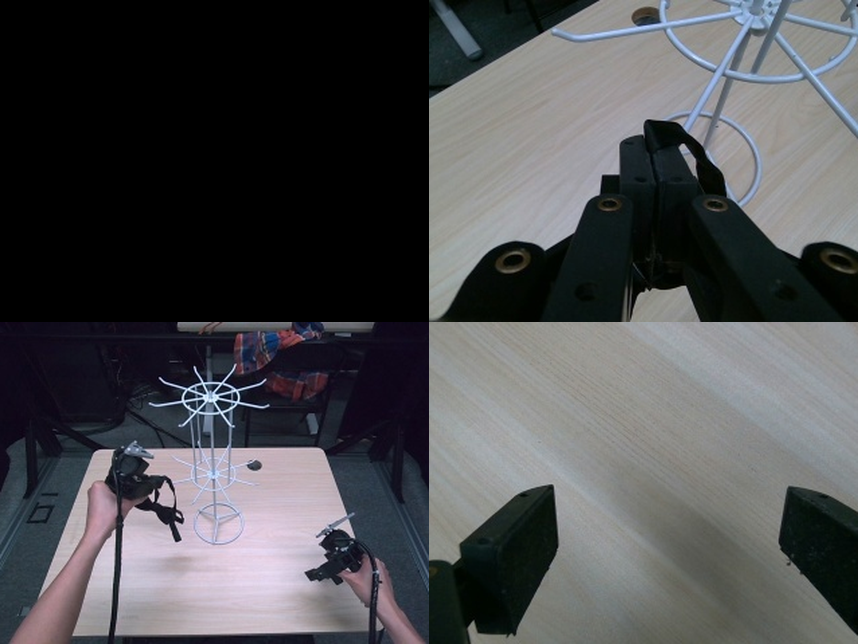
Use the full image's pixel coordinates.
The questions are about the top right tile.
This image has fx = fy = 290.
I'm trying to figure out if the point at x=619, y=197 or the point at x=797, y=153 is closer to the camera. Which? Tell me briefly. Going with the point at x=619, y=197.
I'm trying to figure out if the point at x=676, y=262 or the point at x=703, y=85 is closer to the camera. Which? Tell me briefly. Going with the point at x=676, y=262.
I'm trying to figure out if the point at x=458, y=109 or the point at x=644, y=295 is closer to the camera. Which? Tell me briefly. Going with the point at x=644, y=295.
Q: distance between the point at x=676, y=262 and the point at x=511, y=127? Tell me briefly. About 33.9cm, straight-line.
is the camera less than 80cm away from the point at x=511, y=127
(yes/no) yes
what is distance between the point at x=644, y=295 and the point at x=619, y=197
Tell me briefly. Somewhere around 23.7cm.
